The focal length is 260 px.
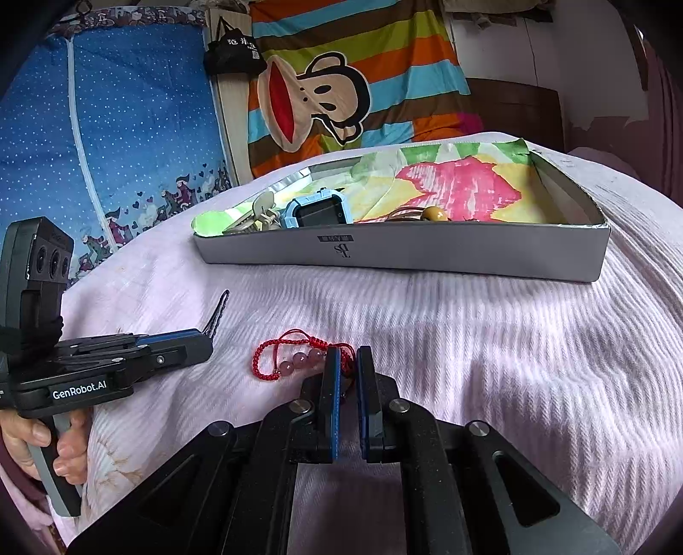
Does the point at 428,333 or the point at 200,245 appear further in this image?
the point at 200,245

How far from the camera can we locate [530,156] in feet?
0.76

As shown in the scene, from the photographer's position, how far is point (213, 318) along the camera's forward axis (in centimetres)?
18.6

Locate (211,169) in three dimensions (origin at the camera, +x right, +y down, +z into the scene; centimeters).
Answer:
(-62.4, -56.3, 104.4)

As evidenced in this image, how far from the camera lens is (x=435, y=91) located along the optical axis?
106.4cm

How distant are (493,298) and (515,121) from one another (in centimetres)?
167.1

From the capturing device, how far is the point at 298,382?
0.407ft

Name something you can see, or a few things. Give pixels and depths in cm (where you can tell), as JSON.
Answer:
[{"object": "blue dotted cloth", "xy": [127, 127]}, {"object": "blue watch", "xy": [318, 211], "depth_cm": 18.4}, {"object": "amber bead", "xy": [433, 213], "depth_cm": 15.4}, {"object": "grey shallow box", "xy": [427, 255], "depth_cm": 13.9}, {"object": "striped cartoon-monkey blanket", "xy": [341, 86], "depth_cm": 121.0}, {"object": "red cord bracelet", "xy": [295, 351]}]

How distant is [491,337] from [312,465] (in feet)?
0.31

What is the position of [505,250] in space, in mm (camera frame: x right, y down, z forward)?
(83, -19, 115)

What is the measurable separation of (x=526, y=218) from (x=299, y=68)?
66.22 inches

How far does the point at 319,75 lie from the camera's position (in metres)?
1.19

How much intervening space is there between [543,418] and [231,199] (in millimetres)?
421

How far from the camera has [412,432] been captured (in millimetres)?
64

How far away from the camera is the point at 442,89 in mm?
1053

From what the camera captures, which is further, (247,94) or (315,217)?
(247,94)

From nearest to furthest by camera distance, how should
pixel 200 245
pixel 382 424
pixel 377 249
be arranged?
1. pixel 382 424
2. pixel 377 249
3. pixel 200 245

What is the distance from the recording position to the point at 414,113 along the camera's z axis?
1128 mm
